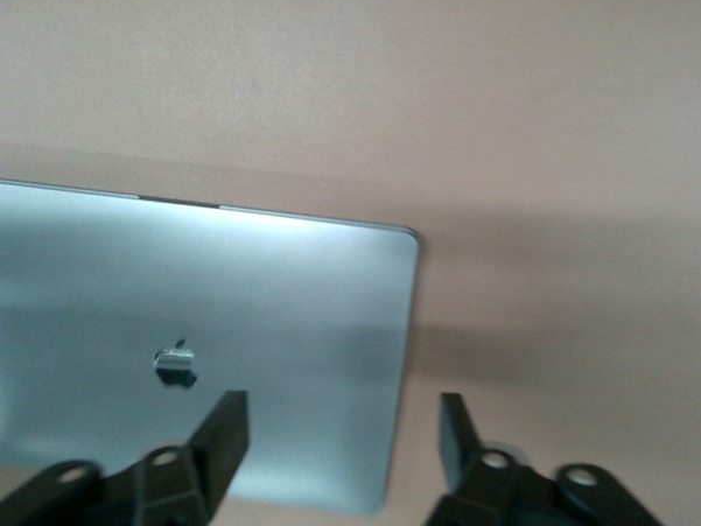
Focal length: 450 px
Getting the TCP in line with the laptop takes 5.5 inches to the left and 0.2 inches up.
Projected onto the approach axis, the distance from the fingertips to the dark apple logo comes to 5.4 inches.
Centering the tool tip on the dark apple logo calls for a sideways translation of 5.0 inches to the left.
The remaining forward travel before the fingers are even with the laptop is 5.3 inches.
